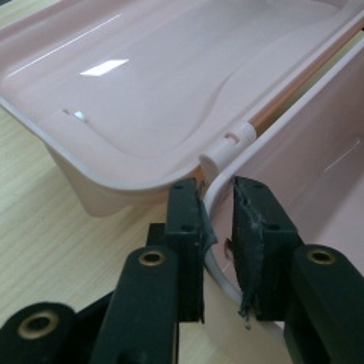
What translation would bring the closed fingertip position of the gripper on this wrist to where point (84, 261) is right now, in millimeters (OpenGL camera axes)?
(-77, -45, -107)

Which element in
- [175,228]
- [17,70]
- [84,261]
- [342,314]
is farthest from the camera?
[84,261]

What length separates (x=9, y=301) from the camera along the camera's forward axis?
0.21 metres

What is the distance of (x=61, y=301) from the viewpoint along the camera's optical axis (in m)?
0.21

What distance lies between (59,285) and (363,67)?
214 mm

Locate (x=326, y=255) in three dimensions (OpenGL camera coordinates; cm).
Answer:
(3.0, -1.5, -6.8)

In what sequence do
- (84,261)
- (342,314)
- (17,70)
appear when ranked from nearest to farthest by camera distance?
1. (342,314)
2. (17,70)
3. (84,261)

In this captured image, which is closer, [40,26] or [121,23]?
[40,26]

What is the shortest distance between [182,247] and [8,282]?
0.605 ft

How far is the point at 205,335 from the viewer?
193mm

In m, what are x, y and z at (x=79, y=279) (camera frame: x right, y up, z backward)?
(-0.066, -0.063, -0.214)

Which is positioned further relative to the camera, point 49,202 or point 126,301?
point 49,202

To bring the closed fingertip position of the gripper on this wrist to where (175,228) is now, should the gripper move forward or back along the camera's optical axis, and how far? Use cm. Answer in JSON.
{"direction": "back", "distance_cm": 3.5}

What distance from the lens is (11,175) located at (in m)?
0.26

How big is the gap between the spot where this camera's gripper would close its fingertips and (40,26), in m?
0.16

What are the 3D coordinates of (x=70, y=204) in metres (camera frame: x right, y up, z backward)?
(-0.082, -0.016, -0.244)

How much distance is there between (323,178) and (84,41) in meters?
0.19

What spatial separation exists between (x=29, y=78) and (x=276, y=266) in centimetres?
18.0

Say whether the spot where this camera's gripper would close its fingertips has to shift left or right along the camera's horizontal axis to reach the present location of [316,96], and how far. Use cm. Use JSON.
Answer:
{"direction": "right", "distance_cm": 3.4}

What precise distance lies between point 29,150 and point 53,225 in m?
0.07

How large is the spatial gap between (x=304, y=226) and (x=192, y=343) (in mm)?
108

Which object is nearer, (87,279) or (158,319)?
(158,319)

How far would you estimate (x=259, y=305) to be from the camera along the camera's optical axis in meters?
0.08

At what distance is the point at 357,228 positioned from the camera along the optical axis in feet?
0.75

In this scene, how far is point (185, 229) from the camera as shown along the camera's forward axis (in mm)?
78

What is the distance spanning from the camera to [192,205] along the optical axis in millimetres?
85

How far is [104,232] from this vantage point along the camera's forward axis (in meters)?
0.23
